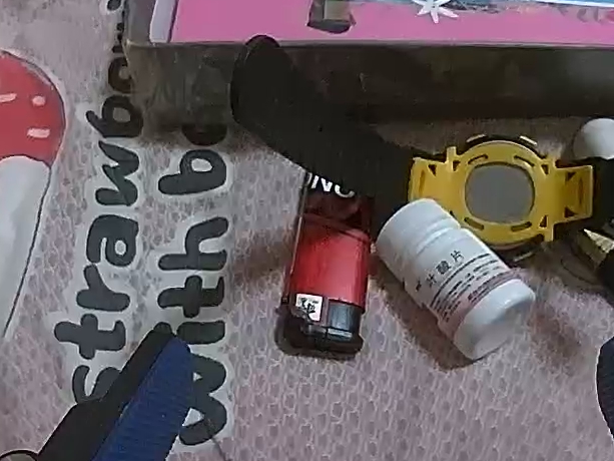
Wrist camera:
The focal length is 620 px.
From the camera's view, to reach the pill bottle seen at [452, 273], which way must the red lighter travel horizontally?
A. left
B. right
B

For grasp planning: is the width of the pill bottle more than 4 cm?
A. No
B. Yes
A

